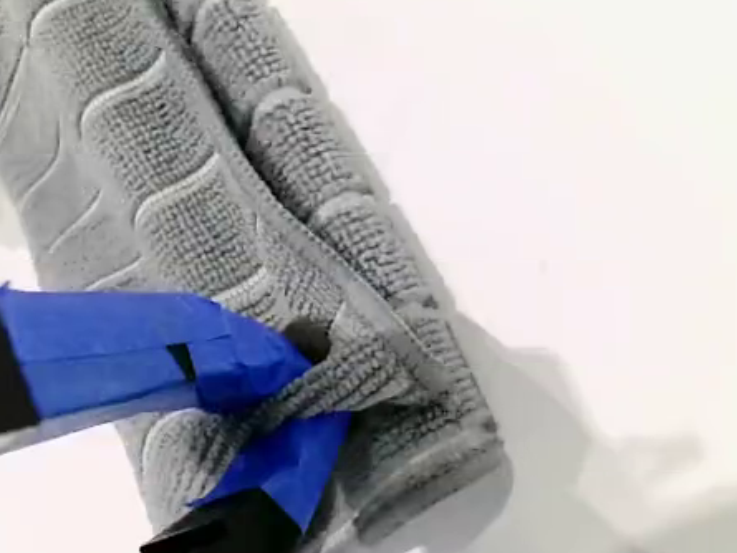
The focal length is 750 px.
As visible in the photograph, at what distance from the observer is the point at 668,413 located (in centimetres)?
13.5

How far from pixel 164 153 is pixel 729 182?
0.110 m

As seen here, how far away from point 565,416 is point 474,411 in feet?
0.062

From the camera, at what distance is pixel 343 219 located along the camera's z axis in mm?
154

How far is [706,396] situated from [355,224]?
0.243 feet

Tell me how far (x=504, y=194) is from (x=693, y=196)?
3.5 centimetres

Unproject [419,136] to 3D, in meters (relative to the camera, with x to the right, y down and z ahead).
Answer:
(0.011, -0.029, 0.156)

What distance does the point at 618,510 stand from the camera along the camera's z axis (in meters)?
0.144

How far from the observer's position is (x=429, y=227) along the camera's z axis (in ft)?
0.519

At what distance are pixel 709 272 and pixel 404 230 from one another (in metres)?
0.062

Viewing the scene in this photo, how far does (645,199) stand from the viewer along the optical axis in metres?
0.131

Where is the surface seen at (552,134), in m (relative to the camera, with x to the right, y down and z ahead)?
(0.034, -0.026, 0.139)

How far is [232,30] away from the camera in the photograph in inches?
6.57

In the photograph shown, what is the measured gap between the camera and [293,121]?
0.161 m

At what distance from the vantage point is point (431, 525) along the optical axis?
0.170 metres

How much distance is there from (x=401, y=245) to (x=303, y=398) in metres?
0.039

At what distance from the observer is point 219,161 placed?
16.0 centimetres

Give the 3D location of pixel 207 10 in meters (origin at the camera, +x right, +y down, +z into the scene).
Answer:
(-0.035, -0.058, 0.169)
